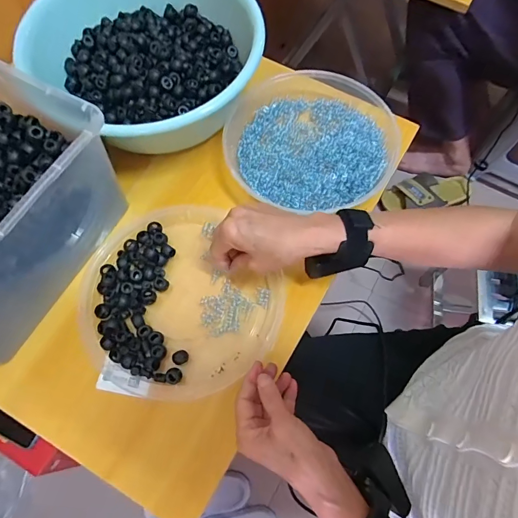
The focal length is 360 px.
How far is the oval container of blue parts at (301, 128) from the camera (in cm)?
50.2
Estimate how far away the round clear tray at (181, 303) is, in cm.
43.7
